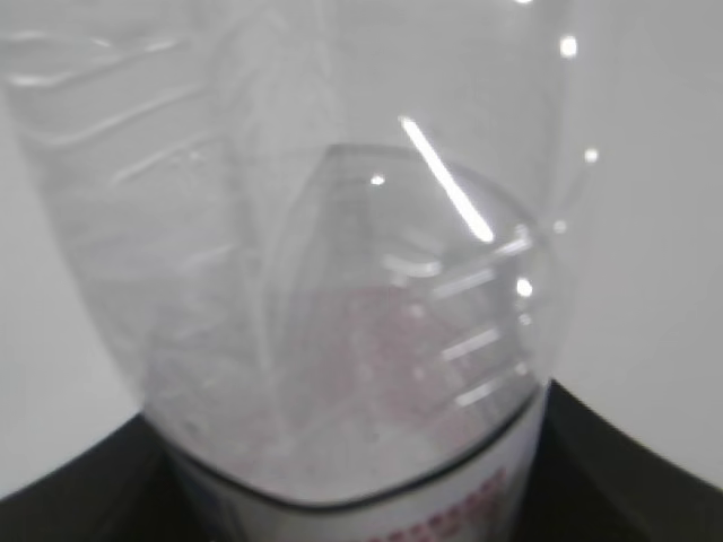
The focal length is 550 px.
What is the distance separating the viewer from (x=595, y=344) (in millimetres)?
316

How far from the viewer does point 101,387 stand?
1.402 feet

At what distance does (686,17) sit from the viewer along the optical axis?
37.3 cm

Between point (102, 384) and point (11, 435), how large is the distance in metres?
0.109

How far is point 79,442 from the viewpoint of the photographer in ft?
1.284

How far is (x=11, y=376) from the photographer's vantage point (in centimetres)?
32.5

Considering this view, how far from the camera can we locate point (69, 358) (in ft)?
1.266

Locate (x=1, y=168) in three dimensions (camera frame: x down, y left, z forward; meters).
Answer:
(-0.048, 0.214, 0.330)

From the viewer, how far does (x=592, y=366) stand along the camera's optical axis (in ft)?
1.020

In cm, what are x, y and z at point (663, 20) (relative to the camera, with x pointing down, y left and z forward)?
(-15.4, -20.0, 37.3)

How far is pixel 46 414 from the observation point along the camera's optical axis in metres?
0.356

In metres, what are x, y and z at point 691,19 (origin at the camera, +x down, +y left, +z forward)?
(-0.154, -0.219, 0.373)

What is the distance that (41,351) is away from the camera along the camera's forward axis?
0.355m
